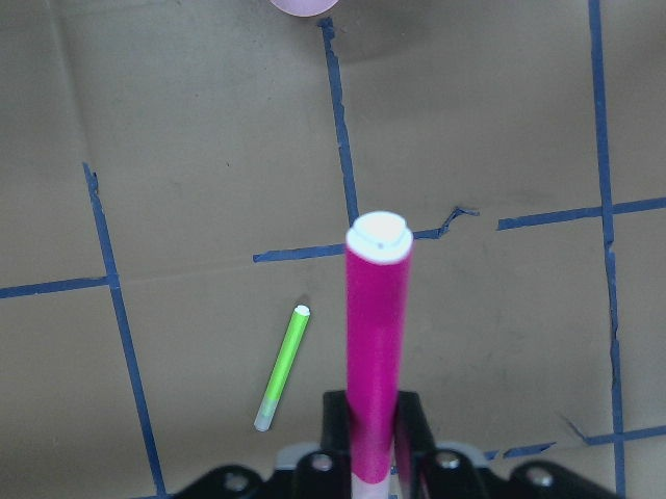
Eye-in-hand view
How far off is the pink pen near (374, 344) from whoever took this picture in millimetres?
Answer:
125 millimeters
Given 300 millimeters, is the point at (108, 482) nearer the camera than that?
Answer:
nope
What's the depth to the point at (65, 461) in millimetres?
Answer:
495 millimeters
